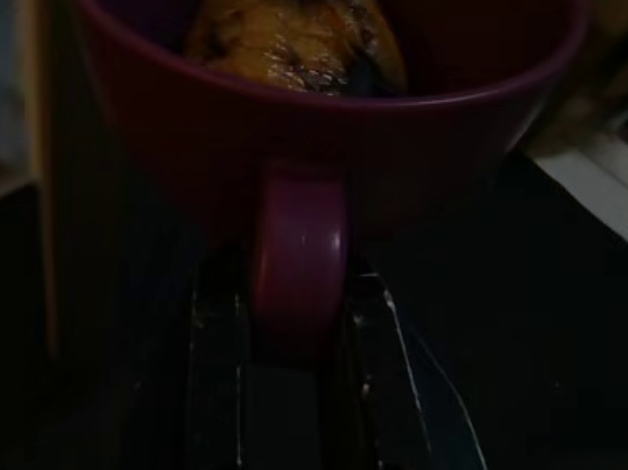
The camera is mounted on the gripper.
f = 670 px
The range from the camera to pixel x=267, y=186 is 0.092 m.
From the camera's viewpoint, the farther of pixel x=143, y=73 and the brown muffin at x=295, y=27 is the brown muffin at x=295, y=27.
The distance between the camera and pixel x=306, y=202 comes out to 0.090 m.
The straight-line distance between the brown muffin at x=295, y=27 and pixel x=247, y=97 is 0.064 m.
From the viewpoint of this photo, pixel x=268, y=273 is 0.085 m away.
In camera coordinates, pixel x=247, y=97 has a depth of 0.086 m.
